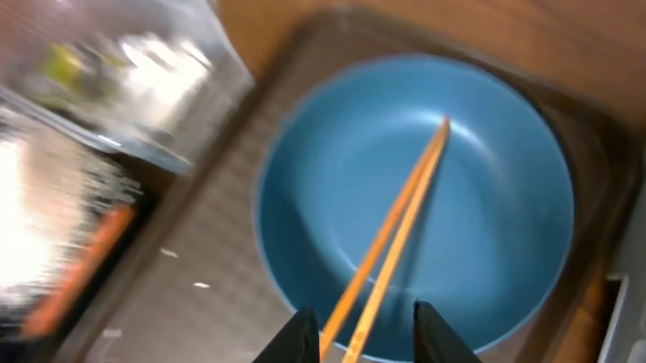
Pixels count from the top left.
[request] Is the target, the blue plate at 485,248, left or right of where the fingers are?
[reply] Right
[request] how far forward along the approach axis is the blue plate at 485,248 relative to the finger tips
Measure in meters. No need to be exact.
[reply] 0.15m
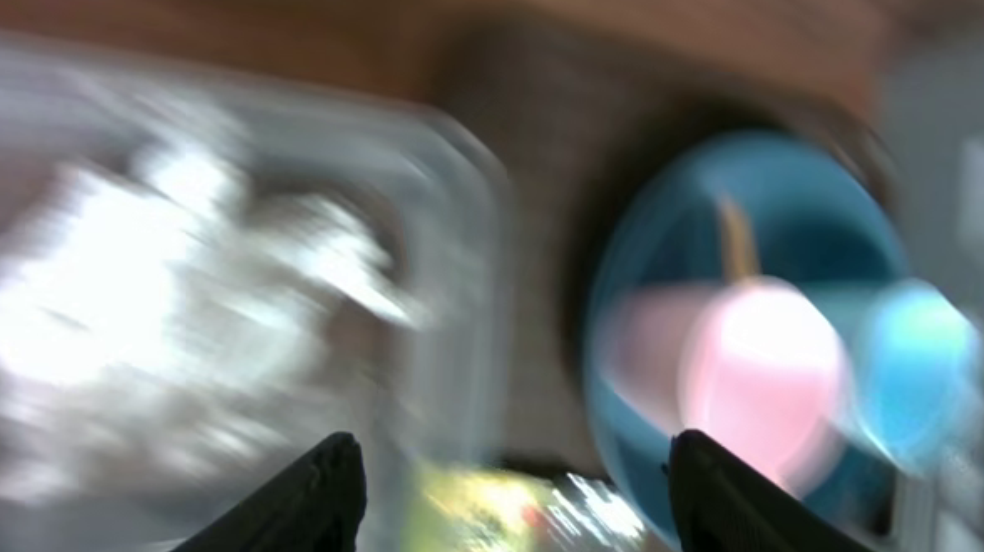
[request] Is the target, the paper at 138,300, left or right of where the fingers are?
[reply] Left
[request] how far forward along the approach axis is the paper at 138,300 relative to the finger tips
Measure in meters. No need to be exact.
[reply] 0.11m
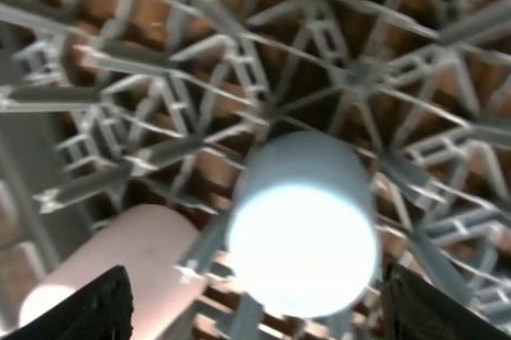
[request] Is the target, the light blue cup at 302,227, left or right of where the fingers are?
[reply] Right
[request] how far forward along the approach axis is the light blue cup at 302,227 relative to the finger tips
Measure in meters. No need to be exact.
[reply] 0.04m
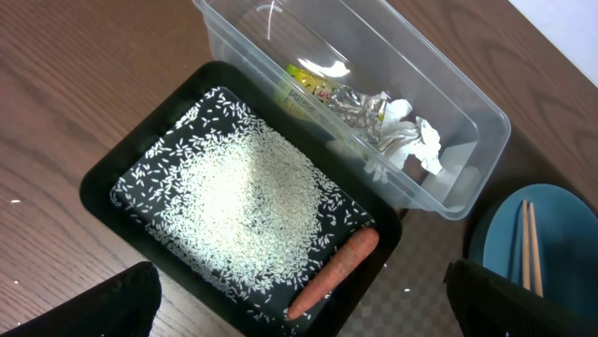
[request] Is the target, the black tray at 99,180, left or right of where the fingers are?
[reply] Left
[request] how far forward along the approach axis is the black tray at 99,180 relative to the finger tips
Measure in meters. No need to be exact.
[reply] 0.17m
